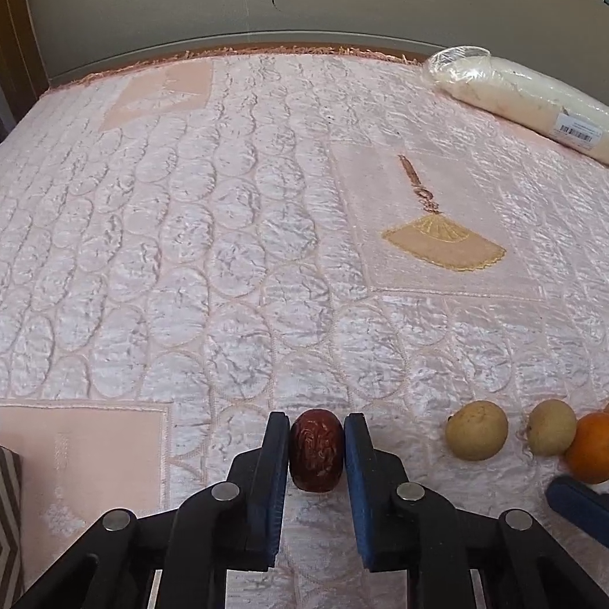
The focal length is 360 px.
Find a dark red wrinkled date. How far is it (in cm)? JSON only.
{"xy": [316, 449], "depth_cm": 11.0}
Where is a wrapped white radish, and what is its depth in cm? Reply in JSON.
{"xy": [546, 110], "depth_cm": 24.1}
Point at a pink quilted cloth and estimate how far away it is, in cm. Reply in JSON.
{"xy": [215, 240], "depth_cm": 17.6}
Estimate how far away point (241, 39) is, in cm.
40.7
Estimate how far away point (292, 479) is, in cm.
11.6
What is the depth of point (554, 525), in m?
0.117
